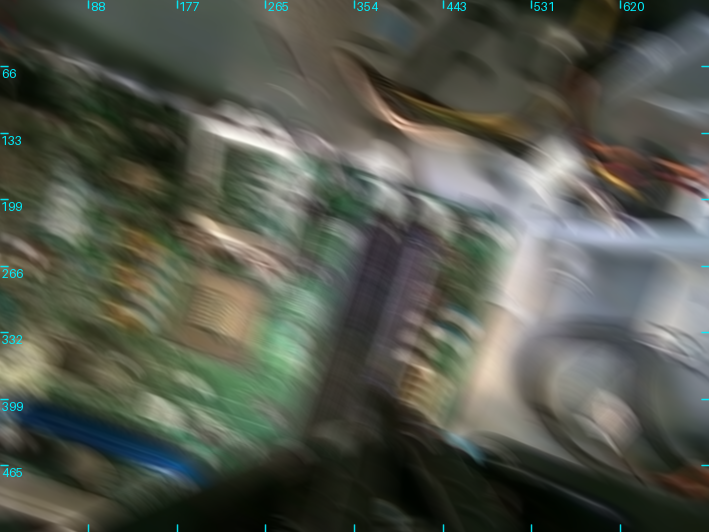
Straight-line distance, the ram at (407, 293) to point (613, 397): 4.8 inches.
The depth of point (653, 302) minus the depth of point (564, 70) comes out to 2.7 inches.
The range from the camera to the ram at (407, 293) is 8.0 inches.
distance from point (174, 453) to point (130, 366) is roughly 1.9 inches
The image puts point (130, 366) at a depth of 8.6 inches.
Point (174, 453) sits 8.5 inches from the camera.
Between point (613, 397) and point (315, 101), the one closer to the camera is point (315, 101).
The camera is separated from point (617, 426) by 8.5 inches.
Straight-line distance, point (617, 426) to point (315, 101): 8.2 inches.
